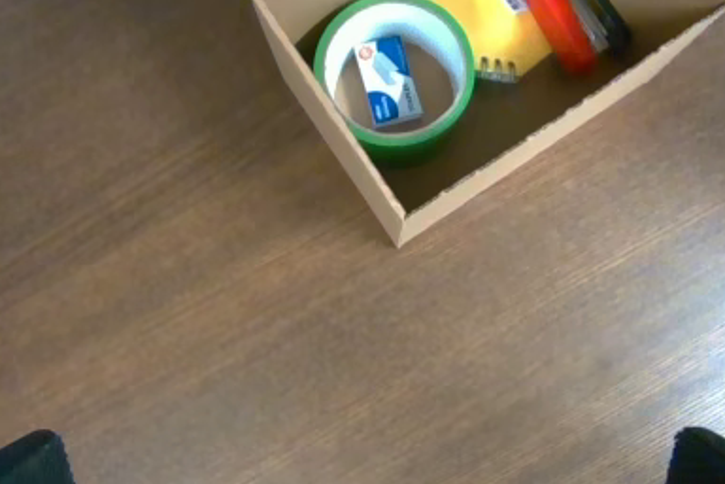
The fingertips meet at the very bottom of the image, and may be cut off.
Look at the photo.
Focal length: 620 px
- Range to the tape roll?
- Close to 35.4 cm.
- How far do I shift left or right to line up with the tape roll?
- About 0.5 cm to the right.
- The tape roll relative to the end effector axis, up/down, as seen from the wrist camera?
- That's 3.5 cm up, gripper frame.
